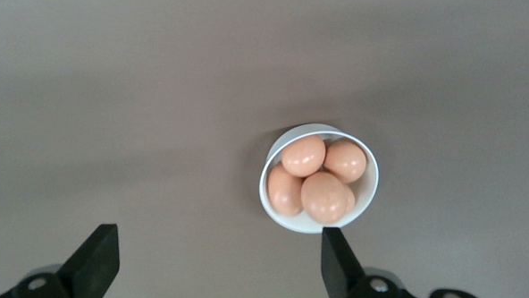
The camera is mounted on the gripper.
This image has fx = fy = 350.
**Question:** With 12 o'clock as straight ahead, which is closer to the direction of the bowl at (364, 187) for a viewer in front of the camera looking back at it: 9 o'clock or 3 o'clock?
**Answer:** 9 o'clock

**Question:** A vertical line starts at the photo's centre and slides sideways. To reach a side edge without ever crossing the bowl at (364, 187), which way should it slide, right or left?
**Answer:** left

